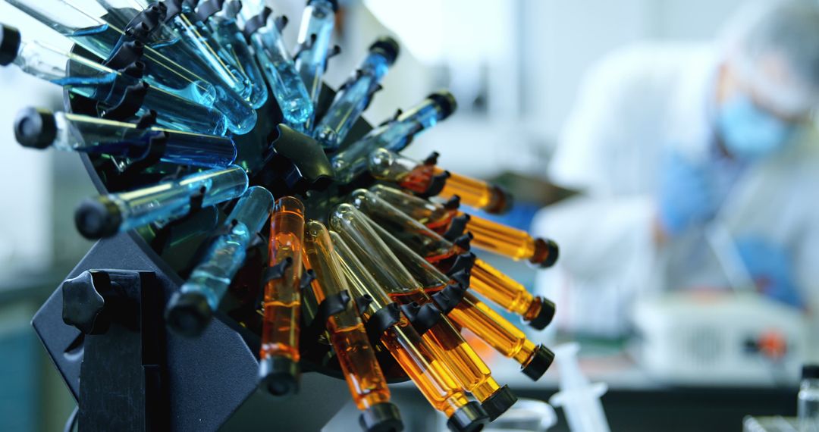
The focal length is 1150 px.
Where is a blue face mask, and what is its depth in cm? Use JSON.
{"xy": [750, 129], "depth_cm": 155.9}
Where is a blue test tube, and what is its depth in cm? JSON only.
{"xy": [120, 139], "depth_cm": 59.7}
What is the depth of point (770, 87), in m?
1.498
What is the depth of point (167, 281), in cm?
62.9
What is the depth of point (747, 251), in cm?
163.8
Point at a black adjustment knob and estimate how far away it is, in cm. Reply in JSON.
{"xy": [89, 302], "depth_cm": 62.5}
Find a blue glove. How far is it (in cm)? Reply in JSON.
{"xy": [683, 194], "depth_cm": 164.5}
